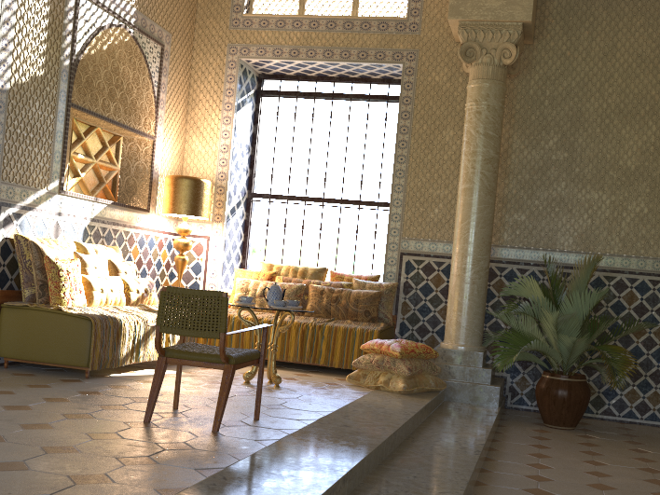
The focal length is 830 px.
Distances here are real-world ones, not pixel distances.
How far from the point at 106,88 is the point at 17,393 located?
5.21 m

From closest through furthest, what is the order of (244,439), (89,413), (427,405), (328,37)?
(244,439) → (89,413) → (427,405) → (328,37)

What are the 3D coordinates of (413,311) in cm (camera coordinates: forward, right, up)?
(1318, 134, -103)

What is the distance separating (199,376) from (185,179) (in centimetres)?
371

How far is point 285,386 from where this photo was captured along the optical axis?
10354 mm

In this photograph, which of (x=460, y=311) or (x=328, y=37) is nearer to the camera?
(x=460, y=311)

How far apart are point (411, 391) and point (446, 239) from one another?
3.28m

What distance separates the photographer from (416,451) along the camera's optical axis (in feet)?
25.7

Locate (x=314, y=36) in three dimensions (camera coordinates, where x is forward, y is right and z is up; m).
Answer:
(13.90, -0.25, 3.48)

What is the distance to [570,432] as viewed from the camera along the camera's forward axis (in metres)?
11.0

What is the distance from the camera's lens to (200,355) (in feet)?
24.1

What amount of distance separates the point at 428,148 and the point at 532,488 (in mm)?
6940

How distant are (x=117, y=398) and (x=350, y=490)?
3.23 metres

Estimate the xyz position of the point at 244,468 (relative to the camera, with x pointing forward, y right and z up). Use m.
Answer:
(5.83, -0.61, -1.57)

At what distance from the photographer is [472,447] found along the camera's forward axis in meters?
8.28

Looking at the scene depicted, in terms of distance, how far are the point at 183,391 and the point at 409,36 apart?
7.21m

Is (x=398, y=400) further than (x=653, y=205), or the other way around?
(x=653, y=205)

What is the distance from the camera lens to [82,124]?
1191 centimetres

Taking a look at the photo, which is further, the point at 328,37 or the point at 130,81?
the point at 328,37

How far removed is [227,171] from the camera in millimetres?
14145

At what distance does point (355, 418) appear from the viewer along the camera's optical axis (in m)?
8.41

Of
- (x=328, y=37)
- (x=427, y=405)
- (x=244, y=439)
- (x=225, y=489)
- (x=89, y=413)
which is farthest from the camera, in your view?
(x=328, y=37)

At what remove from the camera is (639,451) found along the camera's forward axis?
9896 mm
